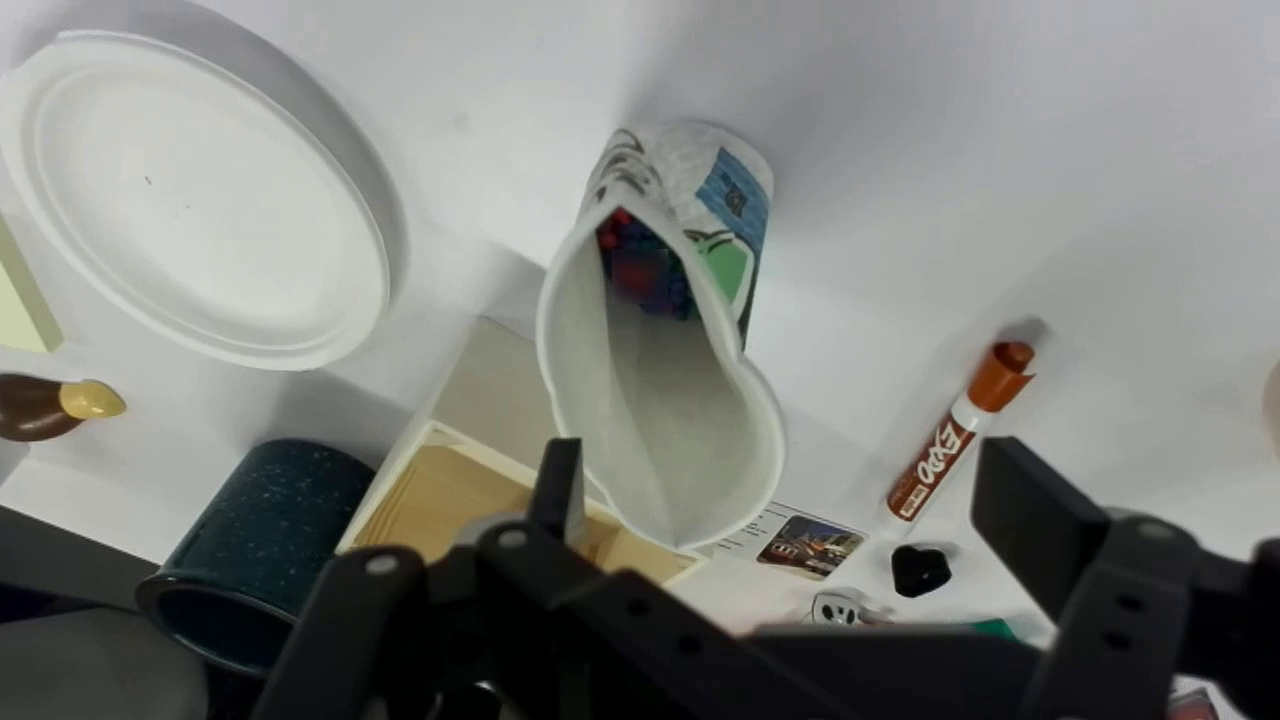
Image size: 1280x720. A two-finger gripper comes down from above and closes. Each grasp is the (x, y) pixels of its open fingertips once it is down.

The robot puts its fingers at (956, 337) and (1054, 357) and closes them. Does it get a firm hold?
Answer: No

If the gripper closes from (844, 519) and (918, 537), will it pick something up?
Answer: No

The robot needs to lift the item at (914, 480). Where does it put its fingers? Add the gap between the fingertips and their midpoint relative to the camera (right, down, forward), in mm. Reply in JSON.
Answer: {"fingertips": [[892, 440], [976, 460]], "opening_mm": 38, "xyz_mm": [129, 38, 326]}

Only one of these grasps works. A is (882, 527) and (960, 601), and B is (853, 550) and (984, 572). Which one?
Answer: B

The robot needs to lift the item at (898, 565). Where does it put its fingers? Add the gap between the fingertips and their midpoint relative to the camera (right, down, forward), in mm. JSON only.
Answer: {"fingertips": [[870, 578], [970, 545]], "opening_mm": 57, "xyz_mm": [143, 103, 384]}

